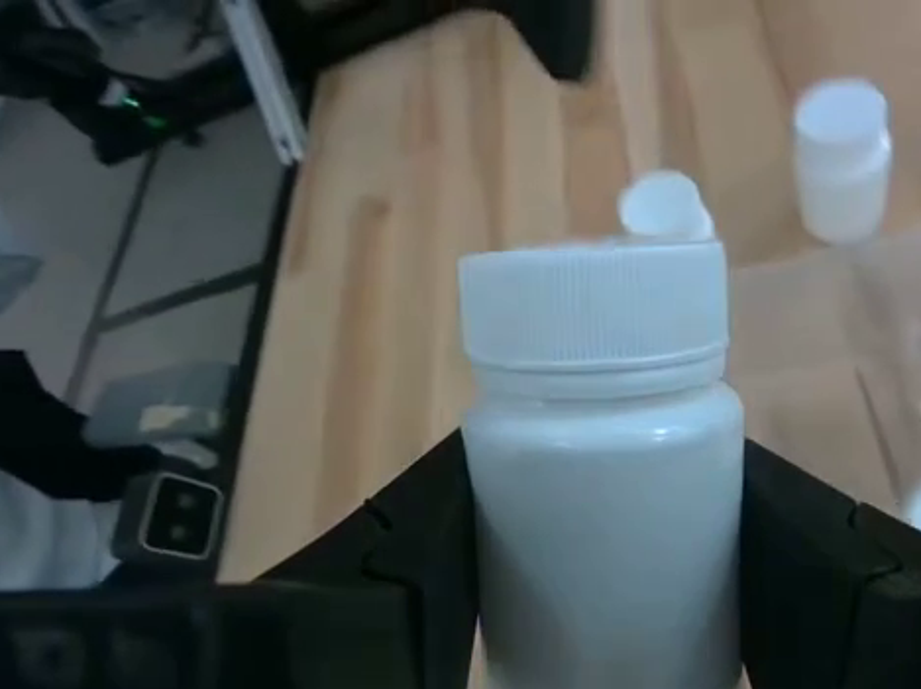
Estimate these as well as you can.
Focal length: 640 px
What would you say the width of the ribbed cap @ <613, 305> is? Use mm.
13mm

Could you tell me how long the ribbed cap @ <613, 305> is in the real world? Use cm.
3.0cm

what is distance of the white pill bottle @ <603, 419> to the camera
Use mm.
68mm

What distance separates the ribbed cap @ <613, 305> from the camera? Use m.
0.066m

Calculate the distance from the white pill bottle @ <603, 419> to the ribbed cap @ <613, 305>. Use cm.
1.2cm

